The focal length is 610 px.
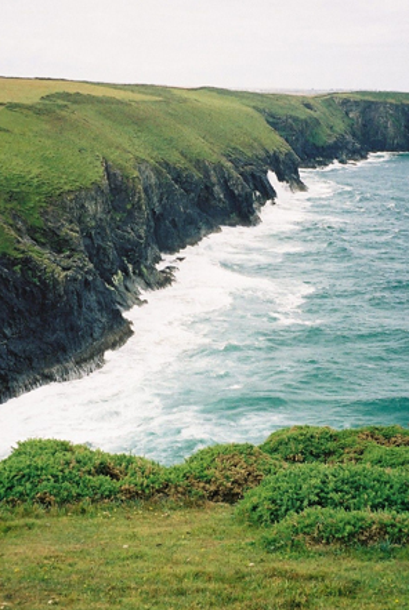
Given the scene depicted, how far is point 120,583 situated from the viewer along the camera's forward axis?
536 inches

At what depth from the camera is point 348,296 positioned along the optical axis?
5233 centimetres

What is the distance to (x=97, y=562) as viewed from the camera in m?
14.8

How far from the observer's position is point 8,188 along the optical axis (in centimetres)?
4163

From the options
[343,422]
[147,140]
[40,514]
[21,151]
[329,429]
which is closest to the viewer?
[40,514]

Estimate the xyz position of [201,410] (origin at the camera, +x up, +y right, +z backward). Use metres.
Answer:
(-5.77, -0.19, -33.40)

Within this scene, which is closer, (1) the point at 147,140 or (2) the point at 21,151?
(2) the point at 21,151

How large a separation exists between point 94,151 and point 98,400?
2943cm

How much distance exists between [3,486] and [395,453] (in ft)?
44.2

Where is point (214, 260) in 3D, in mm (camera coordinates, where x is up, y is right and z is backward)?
(4629, 1062, -61890)

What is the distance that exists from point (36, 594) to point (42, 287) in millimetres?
25920

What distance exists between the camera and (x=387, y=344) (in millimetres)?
42154

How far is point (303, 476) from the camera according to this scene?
19184 millimetres

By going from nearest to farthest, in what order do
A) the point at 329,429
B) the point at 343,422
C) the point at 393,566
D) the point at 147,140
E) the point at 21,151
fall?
the point at 393,566 < the point at 329,429 < the point at 343,422 < the point at 21,151 < the point at 147,140

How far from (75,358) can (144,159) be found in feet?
103

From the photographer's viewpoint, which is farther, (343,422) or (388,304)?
(388,304)

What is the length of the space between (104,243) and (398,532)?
116 ft

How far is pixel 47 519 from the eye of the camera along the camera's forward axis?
18194mm

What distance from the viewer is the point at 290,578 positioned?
13.9 m

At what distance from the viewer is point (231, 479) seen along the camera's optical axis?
69.5 ft

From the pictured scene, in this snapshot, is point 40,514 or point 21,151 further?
point 21,151

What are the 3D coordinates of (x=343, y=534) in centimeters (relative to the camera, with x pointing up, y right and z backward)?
(-587, 355, -1574)

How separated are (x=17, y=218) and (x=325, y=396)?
74.3 ft
